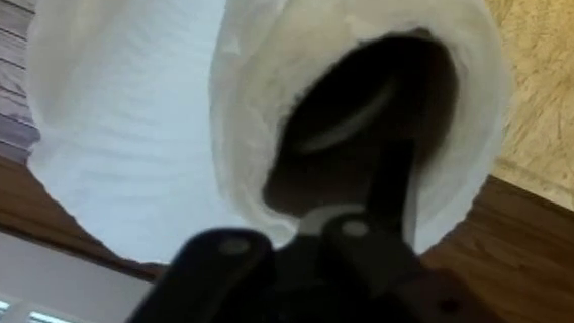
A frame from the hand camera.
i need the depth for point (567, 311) roughly 176.2 cm
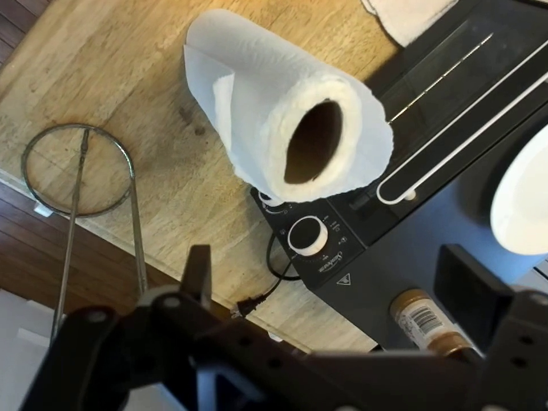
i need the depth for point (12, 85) roughly 42.2 cm
